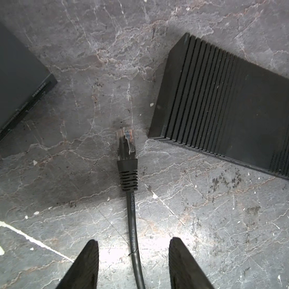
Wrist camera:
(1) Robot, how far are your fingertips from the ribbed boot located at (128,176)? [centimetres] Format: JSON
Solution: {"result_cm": 4.8}
